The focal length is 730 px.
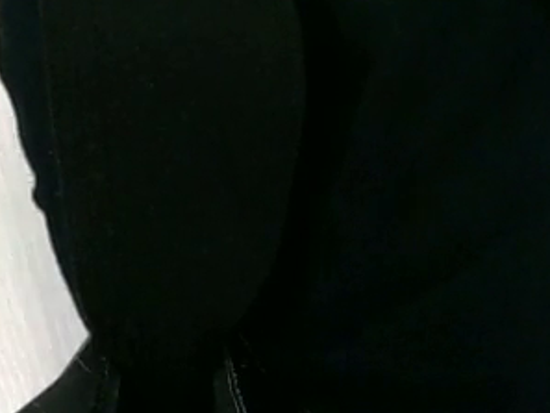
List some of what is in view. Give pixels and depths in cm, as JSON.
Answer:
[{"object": "black underwear", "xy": [458, 176], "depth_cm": 12.8}]

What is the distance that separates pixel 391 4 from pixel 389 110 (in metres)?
0.018

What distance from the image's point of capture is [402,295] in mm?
131

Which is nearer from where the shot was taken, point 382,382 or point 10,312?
point 382,382

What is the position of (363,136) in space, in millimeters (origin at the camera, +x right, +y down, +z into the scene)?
(15, -12, 127)

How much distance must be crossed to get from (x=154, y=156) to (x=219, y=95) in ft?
0.046

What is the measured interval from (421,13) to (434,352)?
0.058 m

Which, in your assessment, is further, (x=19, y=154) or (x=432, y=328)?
(x=19, y=154)

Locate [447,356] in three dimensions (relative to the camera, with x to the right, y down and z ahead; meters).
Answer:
(0.029, 0.026, 0.131)

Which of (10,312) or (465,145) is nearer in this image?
(465,145)

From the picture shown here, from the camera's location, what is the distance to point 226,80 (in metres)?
0.114

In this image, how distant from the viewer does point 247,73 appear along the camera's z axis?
0.115 m

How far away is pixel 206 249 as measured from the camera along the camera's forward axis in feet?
0.378

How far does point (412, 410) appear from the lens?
0.134 metres

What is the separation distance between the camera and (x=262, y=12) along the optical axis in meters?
0.117

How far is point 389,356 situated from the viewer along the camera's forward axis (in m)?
0.132

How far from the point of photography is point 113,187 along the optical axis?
4.23 inches

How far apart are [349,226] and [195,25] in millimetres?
43
